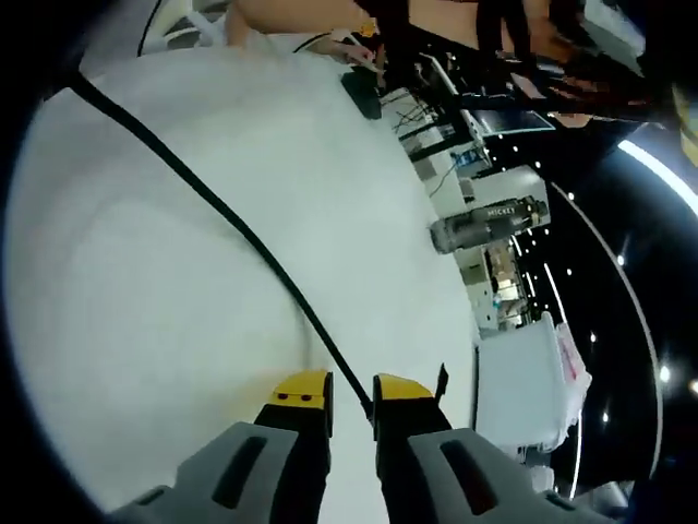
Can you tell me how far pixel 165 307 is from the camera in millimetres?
66

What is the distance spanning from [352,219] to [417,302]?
14.5 cm

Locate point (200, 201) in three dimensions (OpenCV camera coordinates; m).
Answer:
(-0.077, -0.029, 0.090)

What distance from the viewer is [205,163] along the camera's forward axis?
0.094 m

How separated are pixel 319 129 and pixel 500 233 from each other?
0.357 metres

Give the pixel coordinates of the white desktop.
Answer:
[142,360]

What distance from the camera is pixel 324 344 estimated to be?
0.447 feet

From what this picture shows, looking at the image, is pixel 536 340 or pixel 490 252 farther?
pixel 490 252

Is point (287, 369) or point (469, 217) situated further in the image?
point (469, 217)

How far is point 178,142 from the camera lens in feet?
0.262

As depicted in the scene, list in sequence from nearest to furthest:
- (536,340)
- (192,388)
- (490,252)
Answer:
(192,388), (536,340), (490,252)

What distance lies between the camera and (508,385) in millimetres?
496

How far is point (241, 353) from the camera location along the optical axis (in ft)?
0.296

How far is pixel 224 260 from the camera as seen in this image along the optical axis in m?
0.096

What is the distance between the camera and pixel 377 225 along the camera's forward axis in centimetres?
24.6

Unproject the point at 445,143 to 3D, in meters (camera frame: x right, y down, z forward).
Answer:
(0.304, -0.421, 0.701)

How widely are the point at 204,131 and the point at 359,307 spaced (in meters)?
0.165

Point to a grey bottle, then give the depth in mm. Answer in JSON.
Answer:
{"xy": [485, 224], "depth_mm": 373}
